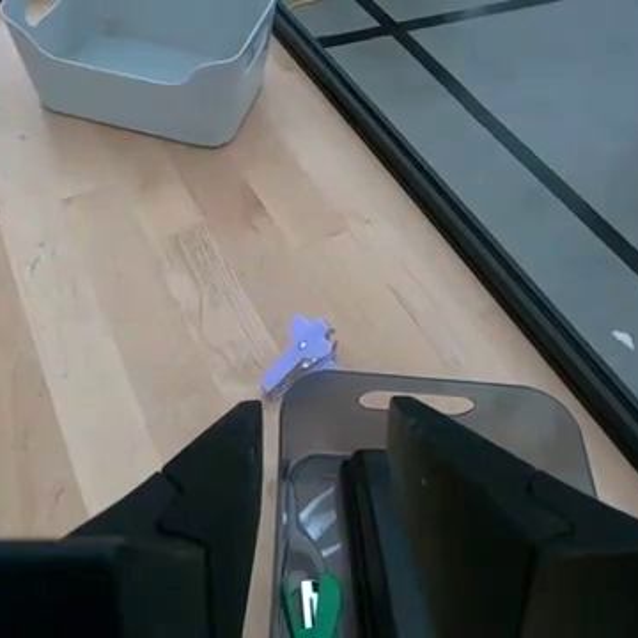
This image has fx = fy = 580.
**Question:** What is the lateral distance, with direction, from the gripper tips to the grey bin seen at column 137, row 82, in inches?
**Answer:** left by 4.4

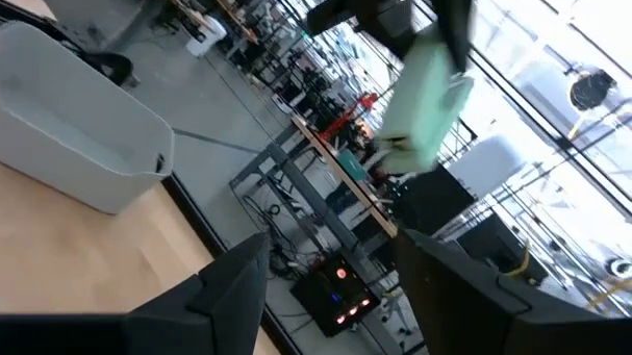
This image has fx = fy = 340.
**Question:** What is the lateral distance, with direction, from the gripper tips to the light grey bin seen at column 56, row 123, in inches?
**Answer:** left by 12.4

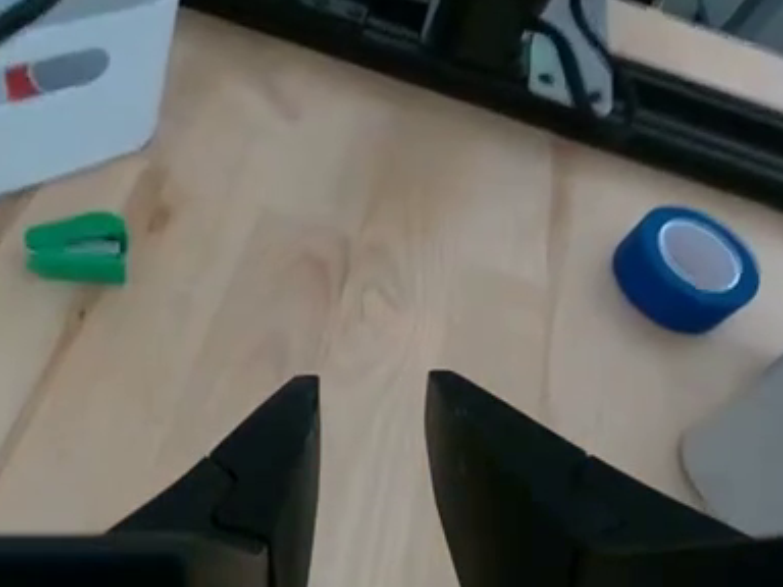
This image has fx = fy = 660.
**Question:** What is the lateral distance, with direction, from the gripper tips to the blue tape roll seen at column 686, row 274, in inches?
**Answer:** right by 6.5

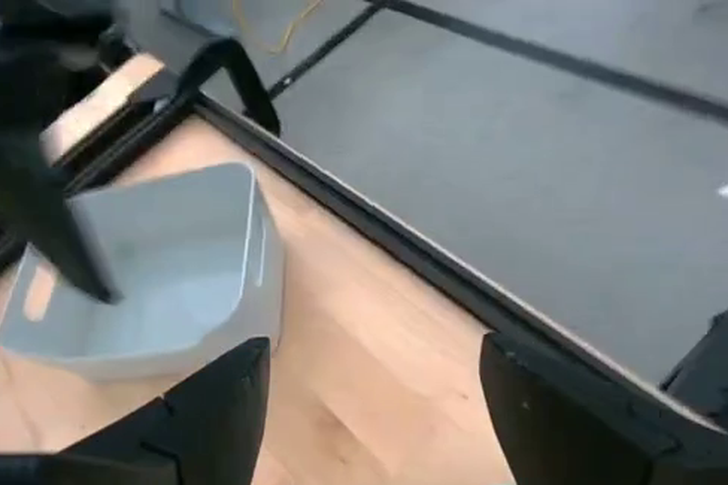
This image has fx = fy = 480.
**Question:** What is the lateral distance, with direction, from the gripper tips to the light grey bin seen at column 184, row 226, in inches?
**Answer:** left by 5.4

